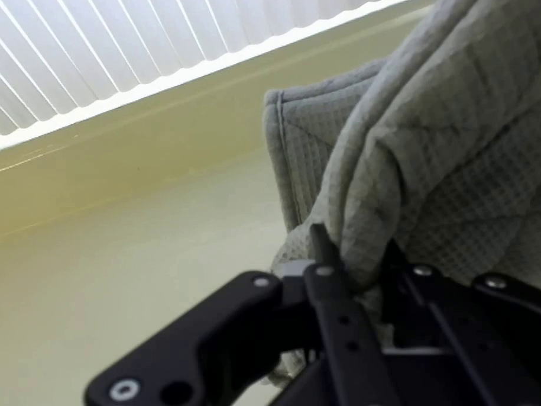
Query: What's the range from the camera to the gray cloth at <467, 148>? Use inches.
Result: Around 5.4 inches.
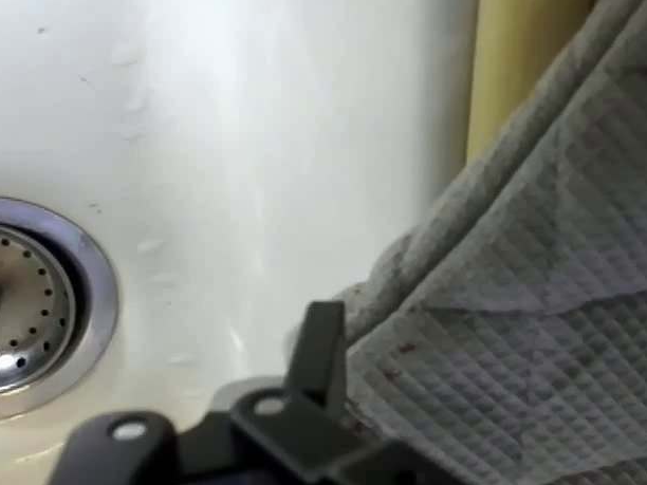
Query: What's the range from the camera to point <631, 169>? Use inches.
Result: Around 5.7 inches.
